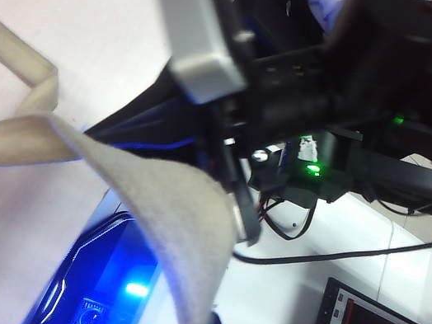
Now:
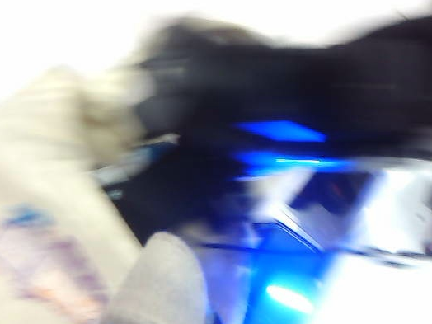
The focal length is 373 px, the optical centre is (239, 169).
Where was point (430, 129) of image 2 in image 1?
moved
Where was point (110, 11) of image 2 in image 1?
out of view
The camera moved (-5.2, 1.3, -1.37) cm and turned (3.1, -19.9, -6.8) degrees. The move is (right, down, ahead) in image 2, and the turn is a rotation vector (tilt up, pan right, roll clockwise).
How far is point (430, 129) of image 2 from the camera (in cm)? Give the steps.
Same point in image 1: it moved, so can't triangulate
Depth by eye ≈ 15.1 cm
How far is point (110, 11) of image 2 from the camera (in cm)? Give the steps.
Same point in image 1: out of view, so can't triangulate
Depth by eye ≈ 39.5 cm
